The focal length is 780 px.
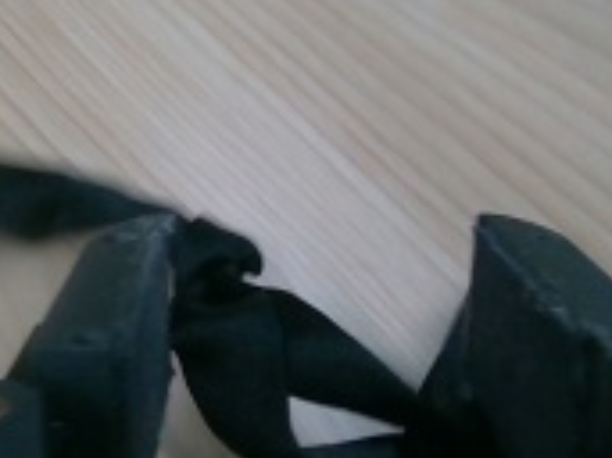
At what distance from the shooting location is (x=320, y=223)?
0.140 metres

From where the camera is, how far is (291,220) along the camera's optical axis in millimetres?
140

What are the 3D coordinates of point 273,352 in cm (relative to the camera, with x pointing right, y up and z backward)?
(-0.4, -1.6, -10.1)

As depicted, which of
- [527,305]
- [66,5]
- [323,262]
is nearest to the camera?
[527,305]

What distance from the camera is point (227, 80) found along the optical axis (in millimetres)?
159

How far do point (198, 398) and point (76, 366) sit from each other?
0.102ft

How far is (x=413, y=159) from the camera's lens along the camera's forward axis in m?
0.149

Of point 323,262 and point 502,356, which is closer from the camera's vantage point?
point 502,356

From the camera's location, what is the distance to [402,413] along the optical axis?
0.100 metres

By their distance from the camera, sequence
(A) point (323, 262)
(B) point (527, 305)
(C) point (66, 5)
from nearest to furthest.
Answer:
(B) point (527, 305), (A) point (323, 262), (C) point (66, 5)

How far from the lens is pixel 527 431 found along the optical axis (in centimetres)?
8.6

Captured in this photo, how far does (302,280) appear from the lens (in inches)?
5.23

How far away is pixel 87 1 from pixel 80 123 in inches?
1.43

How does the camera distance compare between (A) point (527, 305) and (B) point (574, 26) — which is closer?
(A) point (527, 305)

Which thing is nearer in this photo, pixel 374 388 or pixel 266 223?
pixel 374 388

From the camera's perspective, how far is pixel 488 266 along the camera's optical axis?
0.096m

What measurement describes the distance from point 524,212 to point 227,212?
0.054 meters

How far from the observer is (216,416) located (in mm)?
98

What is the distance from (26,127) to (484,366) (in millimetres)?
101

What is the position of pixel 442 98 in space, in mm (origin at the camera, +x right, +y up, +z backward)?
(27, 26, -159)

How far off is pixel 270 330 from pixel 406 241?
0.044 metres

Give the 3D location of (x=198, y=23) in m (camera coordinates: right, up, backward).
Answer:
(-0.024, 0.045, -0.169)

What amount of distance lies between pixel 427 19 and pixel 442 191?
0.154 ft
